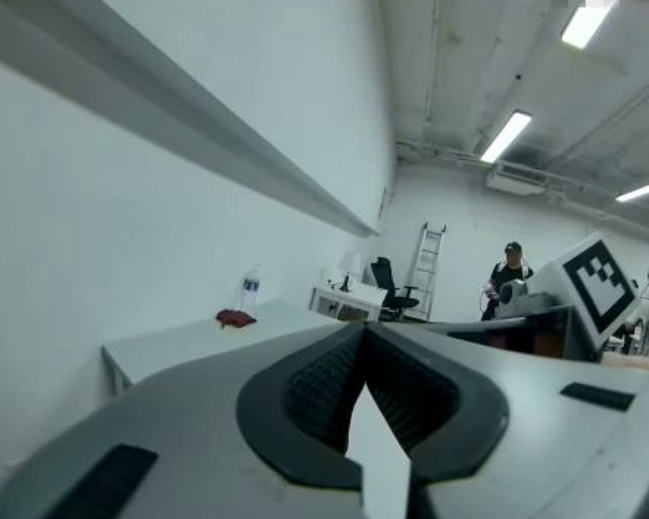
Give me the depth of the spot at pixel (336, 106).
Around 0.90 m

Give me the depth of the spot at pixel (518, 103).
Around 1.56 m

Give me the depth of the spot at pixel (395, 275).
Around 4.23 m

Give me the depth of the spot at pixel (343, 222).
Around 2.16 m

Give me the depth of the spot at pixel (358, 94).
Around 1.10 m

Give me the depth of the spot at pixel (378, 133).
Around 1.89 m

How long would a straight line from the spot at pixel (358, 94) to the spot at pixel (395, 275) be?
Around 3.61 m

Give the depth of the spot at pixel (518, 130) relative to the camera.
Around 1.54 m

